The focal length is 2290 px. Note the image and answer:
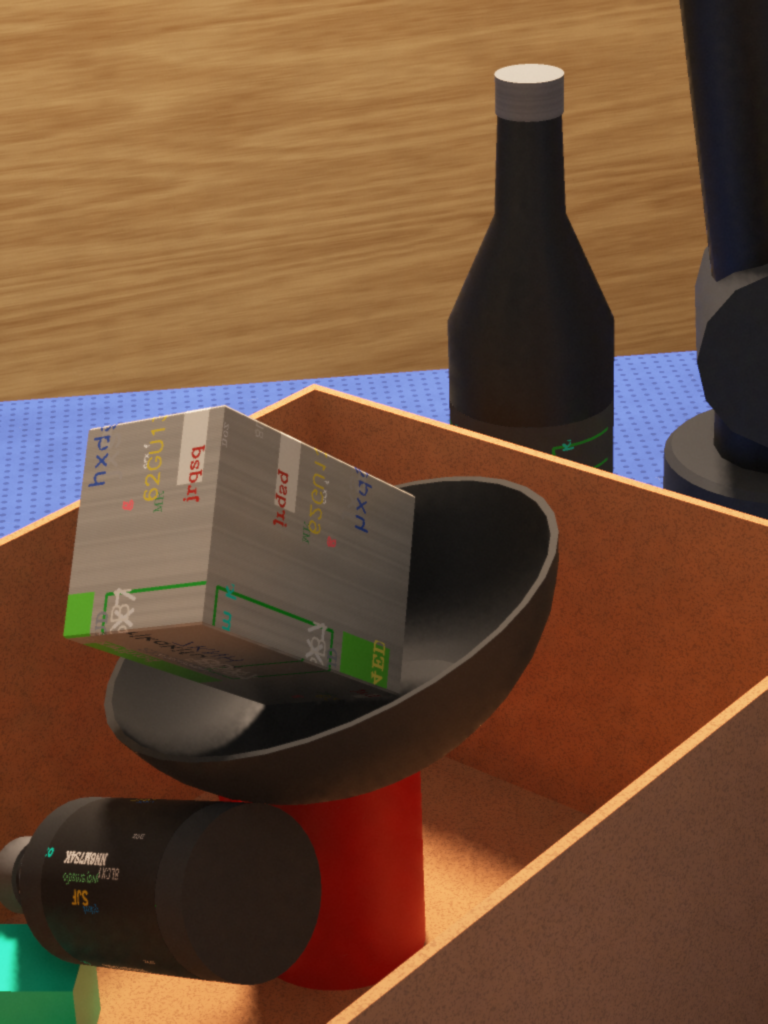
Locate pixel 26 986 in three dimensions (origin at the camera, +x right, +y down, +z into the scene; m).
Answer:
(-0.132, 0.176, 0.849)

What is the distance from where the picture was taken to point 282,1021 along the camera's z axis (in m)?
0.890

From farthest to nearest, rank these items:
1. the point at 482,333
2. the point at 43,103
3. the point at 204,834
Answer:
the point at 43,103 > the point at 482,333 > the point at 204,834

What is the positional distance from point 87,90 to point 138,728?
2444 mm

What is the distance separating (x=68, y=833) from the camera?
83.4cm

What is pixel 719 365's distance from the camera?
119.5cm

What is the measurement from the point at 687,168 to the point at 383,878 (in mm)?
2782

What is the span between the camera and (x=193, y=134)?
324.7 centimetres

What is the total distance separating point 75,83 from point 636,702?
92.62 inches

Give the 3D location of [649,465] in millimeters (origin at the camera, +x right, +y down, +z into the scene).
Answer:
(155, -27, 1335)

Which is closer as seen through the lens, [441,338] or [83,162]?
[83,162]

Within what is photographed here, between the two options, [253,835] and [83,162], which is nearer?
[253,835]

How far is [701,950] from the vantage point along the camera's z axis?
79.2 centimetres

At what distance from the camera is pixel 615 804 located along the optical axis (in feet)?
2.359

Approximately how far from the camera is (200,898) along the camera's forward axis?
778 millimetres

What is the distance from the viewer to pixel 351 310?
344.7cm

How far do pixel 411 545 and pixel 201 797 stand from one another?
199 millimetres
